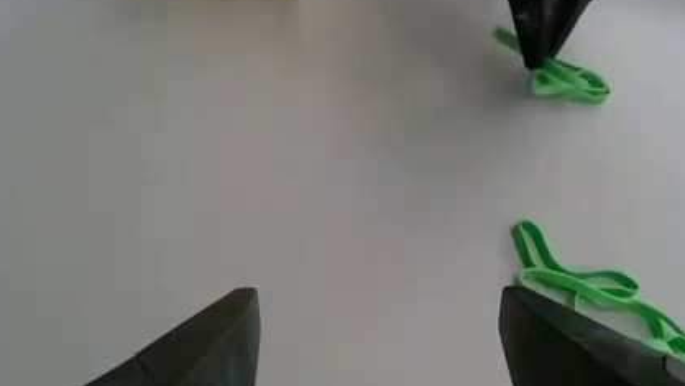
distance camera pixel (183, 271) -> 8.7 inches
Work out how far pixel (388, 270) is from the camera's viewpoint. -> 9.8 inches
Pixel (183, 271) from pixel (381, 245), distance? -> 3.6 inches
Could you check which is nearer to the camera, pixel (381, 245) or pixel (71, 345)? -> Pixel (71, 345)
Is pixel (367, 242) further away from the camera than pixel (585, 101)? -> No
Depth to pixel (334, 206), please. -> 10.4 inches
